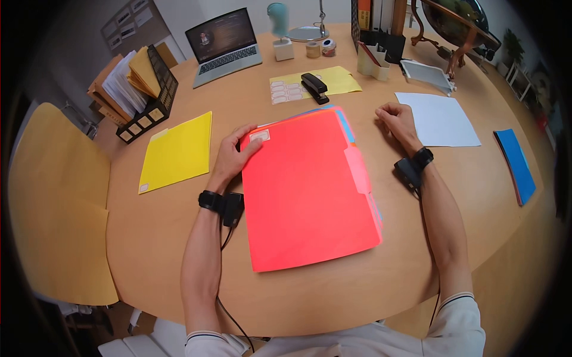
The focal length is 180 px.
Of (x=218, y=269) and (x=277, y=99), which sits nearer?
(x=218, y=269)

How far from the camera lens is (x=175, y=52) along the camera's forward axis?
1542mm

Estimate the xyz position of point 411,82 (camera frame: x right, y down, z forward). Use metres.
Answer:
(0.434, -0.330, 0.472)

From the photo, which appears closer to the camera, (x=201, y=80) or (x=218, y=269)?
(x=218, y=269)

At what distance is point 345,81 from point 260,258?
0.53 m

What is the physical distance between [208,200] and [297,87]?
1.341 feet

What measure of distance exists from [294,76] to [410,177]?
457mm

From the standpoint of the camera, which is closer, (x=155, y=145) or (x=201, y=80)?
(x=155, y=145)

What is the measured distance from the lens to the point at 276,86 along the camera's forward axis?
0.53m

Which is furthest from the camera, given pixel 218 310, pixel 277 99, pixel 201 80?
pixel 201 80

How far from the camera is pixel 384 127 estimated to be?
404mm

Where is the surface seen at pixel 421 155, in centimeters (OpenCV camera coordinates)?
(28.0, -4.3, 30.8)

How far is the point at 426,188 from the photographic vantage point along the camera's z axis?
298mm

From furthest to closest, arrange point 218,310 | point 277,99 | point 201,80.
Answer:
1. point 201,80
2. point 277,99
3. point 218,310

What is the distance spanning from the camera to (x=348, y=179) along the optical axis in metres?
0.33

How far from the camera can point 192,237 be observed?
11.89 inches

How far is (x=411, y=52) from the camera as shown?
1.800 feet

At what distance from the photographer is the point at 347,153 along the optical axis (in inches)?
13.72

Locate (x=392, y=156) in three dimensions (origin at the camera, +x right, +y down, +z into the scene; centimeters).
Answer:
(24.1, -4.5, 37.3)

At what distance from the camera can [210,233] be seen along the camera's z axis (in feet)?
1.06

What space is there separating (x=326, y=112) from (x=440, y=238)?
1.196 feet

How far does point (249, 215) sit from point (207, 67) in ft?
2.35

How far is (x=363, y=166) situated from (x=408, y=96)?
312 millimetres
